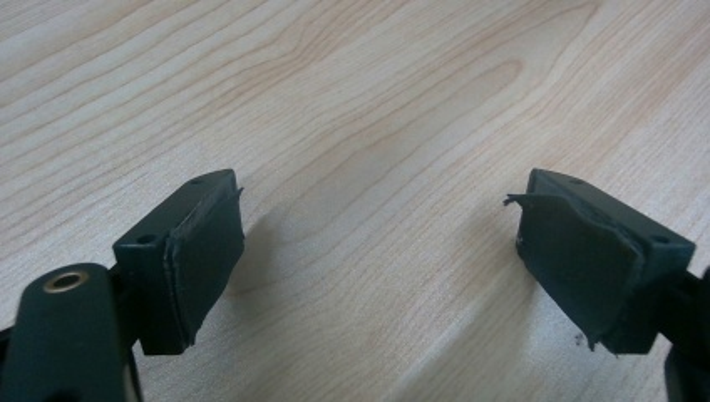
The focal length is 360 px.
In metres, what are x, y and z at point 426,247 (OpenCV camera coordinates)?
(0.021, 0.013, 0.106)

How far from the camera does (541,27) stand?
0.461 ft

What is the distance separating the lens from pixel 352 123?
122 mm

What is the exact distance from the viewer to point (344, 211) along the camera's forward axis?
0.359 feet

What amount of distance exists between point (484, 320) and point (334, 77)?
0.305 feet

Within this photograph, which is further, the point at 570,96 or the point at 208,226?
the point at 570,96

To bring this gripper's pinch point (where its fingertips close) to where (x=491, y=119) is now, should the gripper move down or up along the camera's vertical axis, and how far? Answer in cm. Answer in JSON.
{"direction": "up", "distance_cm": 3.0}

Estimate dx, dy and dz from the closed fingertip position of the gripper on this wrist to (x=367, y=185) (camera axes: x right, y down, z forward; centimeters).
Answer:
(-0.6, -0.7, 0.2)

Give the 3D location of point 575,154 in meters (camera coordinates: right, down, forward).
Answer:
(0.072, -0.015, 0.118)

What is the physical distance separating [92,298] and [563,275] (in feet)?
0.291

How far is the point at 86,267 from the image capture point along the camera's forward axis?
0.064 meters

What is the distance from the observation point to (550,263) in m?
0.081

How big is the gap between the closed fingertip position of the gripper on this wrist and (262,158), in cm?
4.3

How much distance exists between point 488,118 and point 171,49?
117mm

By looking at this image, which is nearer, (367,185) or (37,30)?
(367,185)

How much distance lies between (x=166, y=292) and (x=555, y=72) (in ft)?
0.462

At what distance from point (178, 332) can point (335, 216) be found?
54mm

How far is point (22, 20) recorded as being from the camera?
13.8cm

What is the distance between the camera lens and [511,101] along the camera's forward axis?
0.126 meters

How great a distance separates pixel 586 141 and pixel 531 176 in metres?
0.048

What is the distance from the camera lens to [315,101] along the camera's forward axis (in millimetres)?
125

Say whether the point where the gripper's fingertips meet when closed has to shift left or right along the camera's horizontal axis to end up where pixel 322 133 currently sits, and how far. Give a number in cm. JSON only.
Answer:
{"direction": "left", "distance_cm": 2.1}

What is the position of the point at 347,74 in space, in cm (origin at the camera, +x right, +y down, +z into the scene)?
(-0.3, -4.5, 13.0)

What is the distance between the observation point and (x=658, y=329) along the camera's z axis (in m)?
0.063

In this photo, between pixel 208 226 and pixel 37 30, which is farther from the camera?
pixel 37 30

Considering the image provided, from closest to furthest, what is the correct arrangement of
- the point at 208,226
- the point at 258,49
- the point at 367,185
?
the point at 208,226, the point at 367,185, the point at 258,49

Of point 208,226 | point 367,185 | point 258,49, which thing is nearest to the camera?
point 208,226
